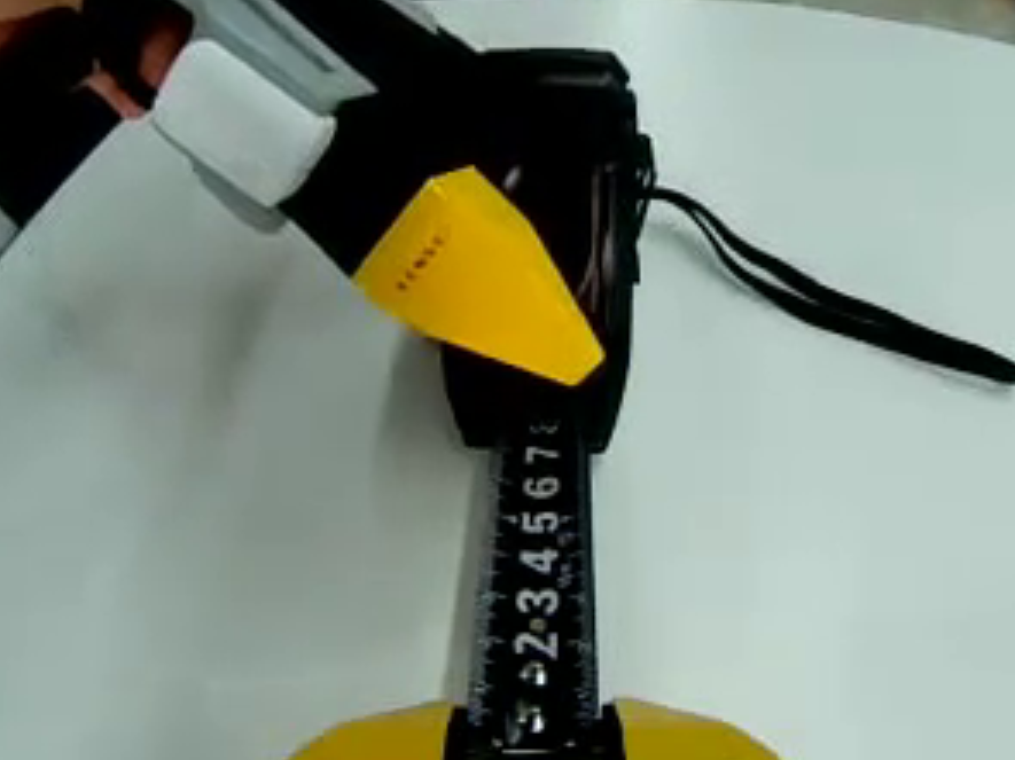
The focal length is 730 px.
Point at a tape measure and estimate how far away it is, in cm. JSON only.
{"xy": [535, 661], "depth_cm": 12.1}
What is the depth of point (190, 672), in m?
0.144
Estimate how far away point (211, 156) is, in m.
0.135
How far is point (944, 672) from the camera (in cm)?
14.0
